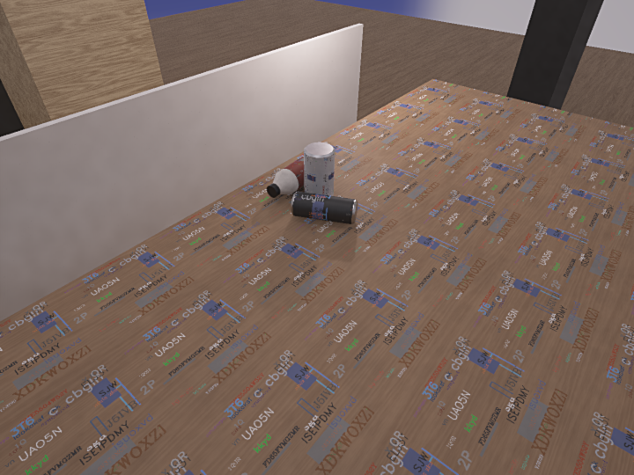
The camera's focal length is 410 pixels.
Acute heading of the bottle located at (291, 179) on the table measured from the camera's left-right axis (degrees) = 54
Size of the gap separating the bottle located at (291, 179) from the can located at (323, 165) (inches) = 0.3
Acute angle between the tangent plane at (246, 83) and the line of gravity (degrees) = 0
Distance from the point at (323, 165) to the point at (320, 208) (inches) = 3.6
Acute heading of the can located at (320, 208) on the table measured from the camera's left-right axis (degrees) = 13
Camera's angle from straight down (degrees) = 50
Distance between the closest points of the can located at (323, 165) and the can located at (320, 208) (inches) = 0.6
